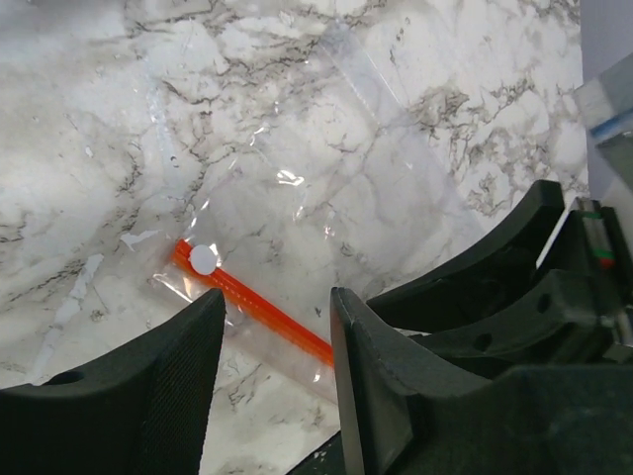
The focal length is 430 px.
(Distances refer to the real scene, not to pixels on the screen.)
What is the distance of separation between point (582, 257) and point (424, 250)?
0.196 m

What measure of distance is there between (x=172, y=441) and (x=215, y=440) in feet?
0.571

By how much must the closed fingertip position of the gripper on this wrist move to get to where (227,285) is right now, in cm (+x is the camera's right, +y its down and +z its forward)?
(-3.6, 0.6, 8.9)

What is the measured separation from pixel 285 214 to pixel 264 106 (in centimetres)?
6.5

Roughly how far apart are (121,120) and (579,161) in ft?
1.940

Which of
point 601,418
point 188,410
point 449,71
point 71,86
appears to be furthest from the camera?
point 449,71

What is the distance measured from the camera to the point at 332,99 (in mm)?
286

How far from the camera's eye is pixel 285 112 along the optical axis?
0.260 m

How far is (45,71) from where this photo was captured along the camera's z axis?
0.175 metres

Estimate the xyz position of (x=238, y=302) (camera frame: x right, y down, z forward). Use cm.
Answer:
(-4.5, 3.7, 24.3)

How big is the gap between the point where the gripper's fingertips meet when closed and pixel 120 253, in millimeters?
95

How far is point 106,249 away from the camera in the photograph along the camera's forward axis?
19.5cm

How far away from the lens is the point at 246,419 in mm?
252

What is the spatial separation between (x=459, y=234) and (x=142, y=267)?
0.289 meters

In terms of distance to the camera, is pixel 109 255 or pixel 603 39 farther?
pixel 603 39

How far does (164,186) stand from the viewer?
0.212m

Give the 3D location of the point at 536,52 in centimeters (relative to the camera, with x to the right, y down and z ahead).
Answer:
(24.3, -20.4, 48.4)

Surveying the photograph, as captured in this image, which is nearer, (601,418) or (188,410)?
(601,418)

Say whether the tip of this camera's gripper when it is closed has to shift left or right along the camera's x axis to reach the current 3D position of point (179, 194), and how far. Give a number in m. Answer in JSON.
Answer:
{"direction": "left", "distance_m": 0.057}

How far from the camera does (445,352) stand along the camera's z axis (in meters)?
0.192

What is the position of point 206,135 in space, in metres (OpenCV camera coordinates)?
(-0.059, -0.055, 0.226)

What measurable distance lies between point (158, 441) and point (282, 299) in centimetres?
19.1

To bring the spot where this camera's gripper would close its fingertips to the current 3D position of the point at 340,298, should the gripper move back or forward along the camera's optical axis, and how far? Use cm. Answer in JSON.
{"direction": "back", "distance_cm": 1.8}

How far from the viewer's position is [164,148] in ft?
0.693

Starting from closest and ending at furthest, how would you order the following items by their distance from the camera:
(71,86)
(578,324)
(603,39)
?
(578,324) → (71,86) → (603,39)

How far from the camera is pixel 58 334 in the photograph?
0.601ft

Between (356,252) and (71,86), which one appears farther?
(356,252)
